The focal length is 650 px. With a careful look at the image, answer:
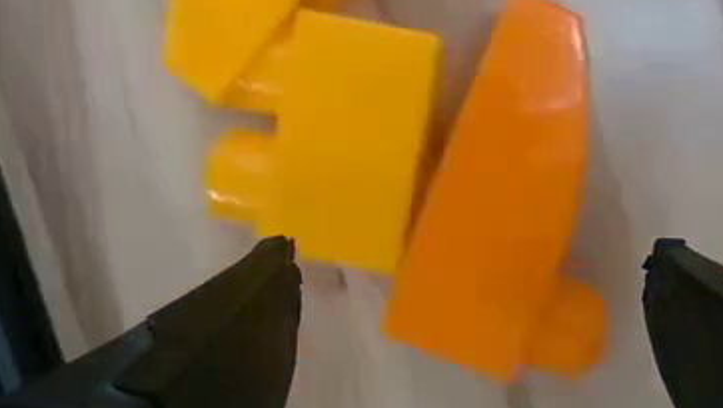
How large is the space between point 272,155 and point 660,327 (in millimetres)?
107

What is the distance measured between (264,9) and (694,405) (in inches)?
5.18

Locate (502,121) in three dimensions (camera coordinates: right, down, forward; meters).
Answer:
(0.036, -0.021, 0.160)

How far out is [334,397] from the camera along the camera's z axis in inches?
8.22

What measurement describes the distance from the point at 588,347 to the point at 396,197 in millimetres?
65

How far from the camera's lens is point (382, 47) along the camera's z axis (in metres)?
0.16

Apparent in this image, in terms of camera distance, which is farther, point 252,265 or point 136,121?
point 136,121

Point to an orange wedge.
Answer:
(502, 213)

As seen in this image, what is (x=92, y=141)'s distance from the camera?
0.21 meters

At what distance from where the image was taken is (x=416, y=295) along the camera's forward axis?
16.9 centimetres

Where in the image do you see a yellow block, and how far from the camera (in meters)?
(338, 143), 0.167 meters

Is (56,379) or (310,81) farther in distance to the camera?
(310,81)

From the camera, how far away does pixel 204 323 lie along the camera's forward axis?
77 mm

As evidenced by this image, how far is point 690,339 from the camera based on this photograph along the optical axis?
87 millimetres

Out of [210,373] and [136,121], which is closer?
[210,373]

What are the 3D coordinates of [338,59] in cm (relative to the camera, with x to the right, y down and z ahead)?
(-0.6, -3.7, 16.5)

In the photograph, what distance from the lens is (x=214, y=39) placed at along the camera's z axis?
0.557 feet

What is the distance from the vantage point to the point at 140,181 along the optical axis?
0.21m

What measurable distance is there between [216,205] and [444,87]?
7.4 cm
